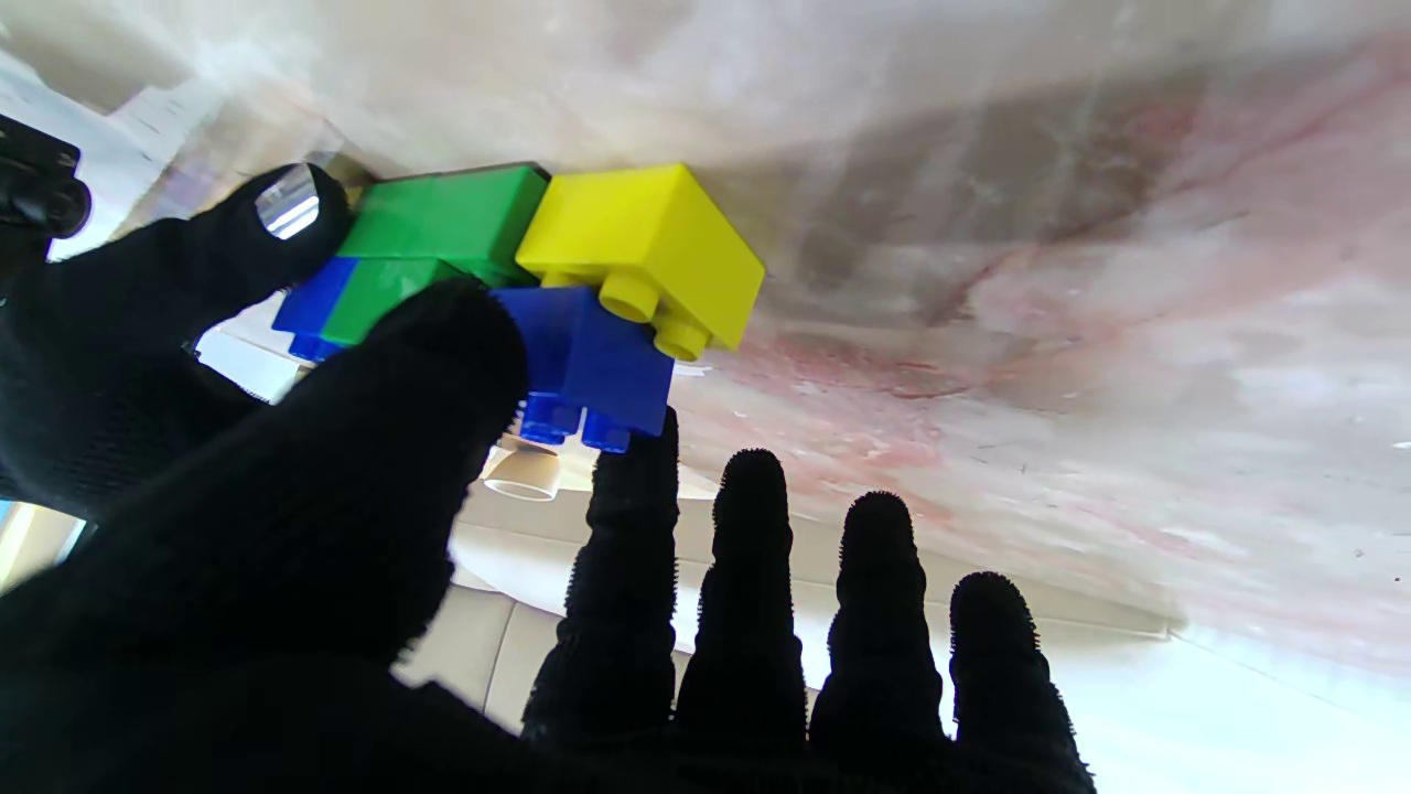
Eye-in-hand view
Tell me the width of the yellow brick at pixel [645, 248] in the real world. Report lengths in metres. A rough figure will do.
0.03 m

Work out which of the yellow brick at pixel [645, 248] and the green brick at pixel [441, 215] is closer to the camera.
the yellow brick

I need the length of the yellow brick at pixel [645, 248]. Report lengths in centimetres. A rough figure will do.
5 cm

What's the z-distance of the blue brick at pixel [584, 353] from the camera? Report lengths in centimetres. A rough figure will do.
10 cm

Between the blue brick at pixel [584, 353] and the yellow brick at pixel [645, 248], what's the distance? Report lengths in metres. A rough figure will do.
0.02 m

